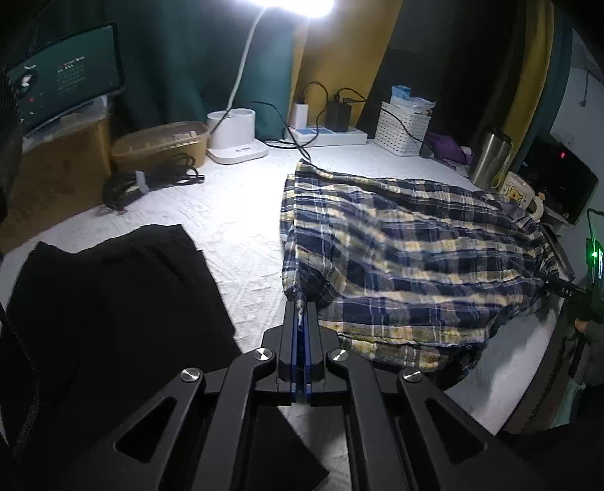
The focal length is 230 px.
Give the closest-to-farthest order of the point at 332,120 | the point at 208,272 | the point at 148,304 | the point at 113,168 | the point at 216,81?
the point at 148,304 < the point at 208,272 < the point at 113,168 < the point at 216,81 < the point at 332,120

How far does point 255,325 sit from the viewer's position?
0.577 feet

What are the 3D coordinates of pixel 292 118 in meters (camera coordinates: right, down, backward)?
(-0.016, -0.284, -0.444)

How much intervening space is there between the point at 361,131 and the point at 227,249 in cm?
46.0

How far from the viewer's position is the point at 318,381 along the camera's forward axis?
0.230 ft

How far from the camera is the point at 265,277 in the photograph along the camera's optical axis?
21.0cm

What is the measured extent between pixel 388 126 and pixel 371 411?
22.77 inches

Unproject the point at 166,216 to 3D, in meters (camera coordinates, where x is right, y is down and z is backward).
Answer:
(-0.162, -0.041, -0.245)

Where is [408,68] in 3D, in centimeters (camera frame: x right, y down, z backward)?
(27.6, -46.1, -40.5)

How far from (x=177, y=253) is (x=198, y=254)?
22 mm

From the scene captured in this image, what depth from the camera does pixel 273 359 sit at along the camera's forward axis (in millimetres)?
78

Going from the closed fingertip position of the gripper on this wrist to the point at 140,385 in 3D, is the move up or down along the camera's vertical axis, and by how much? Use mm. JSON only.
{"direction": "down", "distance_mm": 58}

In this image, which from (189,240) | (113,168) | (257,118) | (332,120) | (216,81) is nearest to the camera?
(189,240)

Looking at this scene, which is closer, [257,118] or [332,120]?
[257,118]

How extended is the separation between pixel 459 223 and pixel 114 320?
16.64 inches

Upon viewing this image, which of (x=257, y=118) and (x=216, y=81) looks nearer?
(x=216, y=81)

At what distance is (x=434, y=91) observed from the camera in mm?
489

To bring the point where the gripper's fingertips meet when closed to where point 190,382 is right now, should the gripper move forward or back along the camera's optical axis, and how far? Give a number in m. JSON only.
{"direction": "back", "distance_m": 0.071}

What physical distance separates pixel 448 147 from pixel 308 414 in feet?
2.186

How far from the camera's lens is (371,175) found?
38.9 centimetres

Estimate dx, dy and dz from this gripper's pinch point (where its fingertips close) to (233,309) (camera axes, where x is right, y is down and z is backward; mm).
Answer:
(-55, 14, -52)

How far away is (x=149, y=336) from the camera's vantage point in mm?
136

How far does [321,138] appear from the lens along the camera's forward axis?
446 millimetres

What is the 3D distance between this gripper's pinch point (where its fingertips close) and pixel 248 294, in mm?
77

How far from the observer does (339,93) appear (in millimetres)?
427

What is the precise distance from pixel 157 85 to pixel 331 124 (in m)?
0.373

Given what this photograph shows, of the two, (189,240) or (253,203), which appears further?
(253,203)
